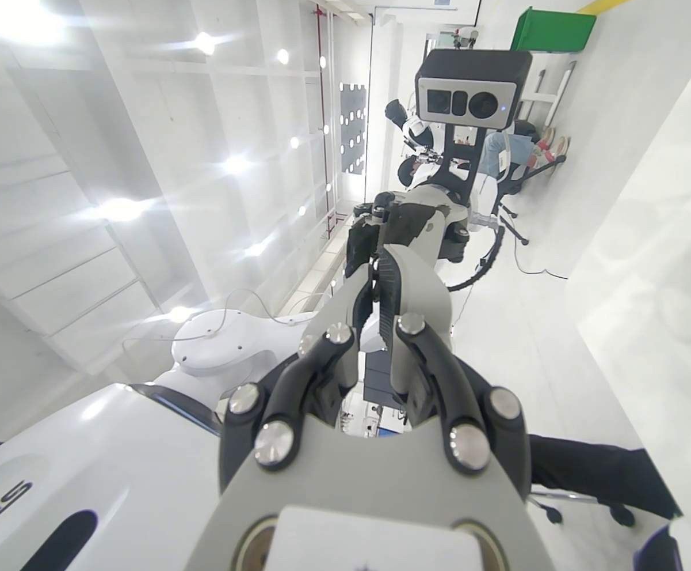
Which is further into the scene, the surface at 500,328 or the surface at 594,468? The surface at 500,328.
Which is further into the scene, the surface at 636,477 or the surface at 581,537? The surface at 581,537.
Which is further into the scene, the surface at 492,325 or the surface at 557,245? The surface at 492,325.
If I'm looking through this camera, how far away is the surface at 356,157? 653 centimeters.
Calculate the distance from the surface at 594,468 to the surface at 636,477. 9 centimeters.
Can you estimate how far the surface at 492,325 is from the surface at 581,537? 168 centimeters.
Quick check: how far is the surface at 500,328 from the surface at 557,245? 103 centimeters.
